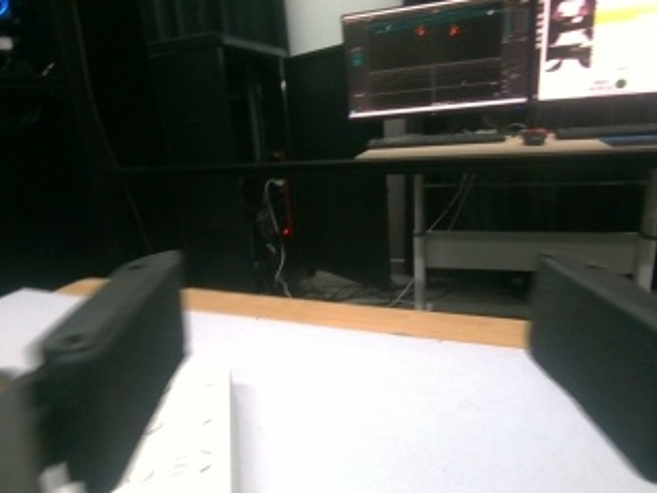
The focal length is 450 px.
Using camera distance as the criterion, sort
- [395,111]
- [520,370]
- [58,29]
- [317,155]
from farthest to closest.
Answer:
[317,155] > [395,111] > [58,29] > [520,370]

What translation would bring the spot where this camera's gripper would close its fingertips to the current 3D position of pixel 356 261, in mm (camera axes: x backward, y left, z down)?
(-2129, -132, 71)

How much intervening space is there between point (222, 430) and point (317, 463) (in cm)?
6.6

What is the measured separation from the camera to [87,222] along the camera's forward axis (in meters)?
1.377

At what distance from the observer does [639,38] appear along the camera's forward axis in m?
1.408

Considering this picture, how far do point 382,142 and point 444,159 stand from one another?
0.470 meters

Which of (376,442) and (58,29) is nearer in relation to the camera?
(376,442)

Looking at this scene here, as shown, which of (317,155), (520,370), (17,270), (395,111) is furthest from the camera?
(317,155)

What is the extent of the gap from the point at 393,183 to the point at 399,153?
768 mm

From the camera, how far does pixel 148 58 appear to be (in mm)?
1483

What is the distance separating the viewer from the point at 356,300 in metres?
2.166

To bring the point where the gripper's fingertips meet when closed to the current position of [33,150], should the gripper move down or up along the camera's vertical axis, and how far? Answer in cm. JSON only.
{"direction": "up", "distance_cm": 27.2}

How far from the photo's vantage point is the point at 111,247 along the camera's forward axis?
4.481 ft

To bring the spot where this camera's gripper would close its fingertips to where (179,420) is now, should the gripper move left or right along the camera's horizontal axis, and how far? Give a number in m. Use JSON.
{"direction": "left", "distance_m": 0.105}

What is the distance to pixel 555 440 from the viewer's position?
0.301 metres

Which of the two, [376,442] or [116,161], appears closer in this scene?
[376,442]

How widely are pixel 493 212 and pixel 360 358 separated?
1.817m

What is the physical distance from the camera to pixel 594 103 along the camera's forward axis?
162.1cm

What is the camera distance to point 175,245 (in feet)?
5.658

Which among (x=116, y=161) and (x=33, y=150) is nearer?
(x=33, y=150)

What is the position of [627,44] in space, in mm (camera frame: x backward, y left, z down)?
(-1423, -930, -631)

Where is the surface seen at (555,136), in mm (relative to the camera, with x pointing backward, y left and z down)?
(-1383, -689, -335)

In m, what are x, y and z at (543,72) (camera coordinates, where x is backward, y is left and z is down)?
(-1.539, -0.727, -0.589)

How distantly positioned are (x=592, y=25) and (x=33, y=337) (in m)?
1.715

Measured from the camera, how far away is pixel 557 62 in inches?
59.61

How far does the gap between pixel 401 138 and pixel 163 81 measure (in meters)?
0.915

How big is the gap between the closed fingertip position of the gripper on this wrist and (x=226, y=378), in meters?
0.260
